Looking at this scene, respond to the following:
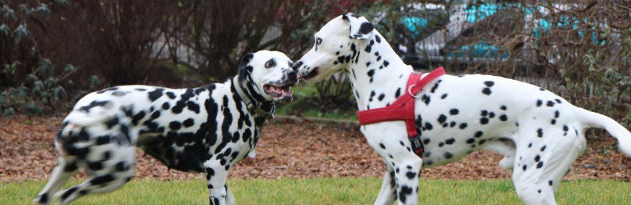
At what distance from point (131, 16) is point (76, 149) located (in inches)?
232

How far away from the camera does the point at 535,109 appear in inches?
165

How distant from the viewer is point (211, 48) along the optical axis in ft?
35.0

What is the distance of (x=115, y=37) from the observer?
402 inches

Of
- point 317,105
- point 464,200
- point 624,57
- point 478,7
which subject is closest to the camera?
point 464,200

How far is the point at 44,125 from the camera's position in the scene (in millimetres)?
9711

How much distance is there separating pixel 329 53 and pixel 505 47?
4.13 m

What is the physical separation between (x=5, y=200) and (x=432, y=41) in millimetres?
6319

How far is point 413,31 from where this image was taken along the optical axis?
10.6m

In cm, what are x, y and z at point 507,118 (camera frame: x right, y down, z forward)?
(108, 9, 427)

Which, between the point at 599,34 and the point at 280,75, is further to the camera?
the point at 599,34

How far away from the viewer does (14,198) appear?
5.98 meters

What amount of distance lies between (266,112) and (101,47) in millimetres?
5806

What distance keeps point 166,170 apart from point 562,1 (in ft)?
15.0

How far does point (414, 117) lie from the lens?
443 cm

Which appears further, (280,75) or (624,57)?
(624,57)

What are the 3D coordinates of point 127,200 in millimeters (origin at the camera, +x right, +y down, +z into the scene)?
(-1470, 771, 5969)

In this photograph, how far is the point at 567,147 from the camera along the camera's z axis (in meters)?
4.12

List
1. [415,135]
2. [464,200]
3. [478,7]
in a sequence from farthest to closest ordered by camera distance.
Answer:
[478,7] > [464,200] > [415,135]

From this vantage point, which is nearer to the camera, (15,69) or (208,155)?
(208,155)

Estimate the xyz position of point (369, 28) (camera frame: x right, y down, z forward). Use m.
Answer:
(0.32, -0.44, 4.52)

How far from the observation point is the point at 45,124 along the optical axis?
9.80 m

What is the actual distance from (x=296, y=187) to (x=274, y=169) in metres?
1.34
